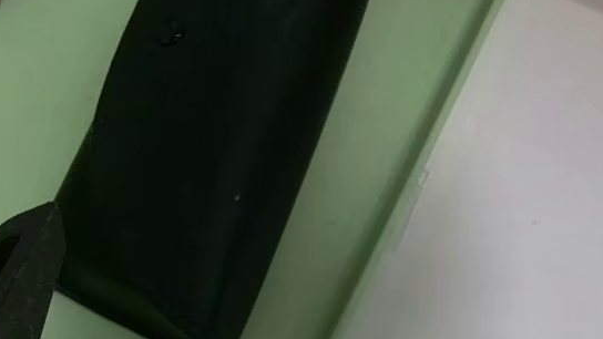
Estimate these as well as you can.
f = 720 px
> Is point (146,37) less than 44 cm away from where the picture was taken? Write 1 for yes and 0 for no.
1
> Let me know whether point (374,140) is farther from the camera than 50 cm. Write 1 for yes and 0 for no.
0
> How much distance separates the camera from point (173,32) (centimeters)? Leave out the unit.
22.2
> I want to know how far point (73,213) is from the camera. I need it in centimeters. Leave out the unit.
21.3
> Tell me the distance from the viewpoint to point (579,215). I need it in centimeters. Leave out the unit.
24.3
> Say the depth of point (539,156). I need it in centimeters. Leave out the unit.
25.0
> what depth is point (316,0) at
I need it in centimeters. Leave out the unit.
22.1
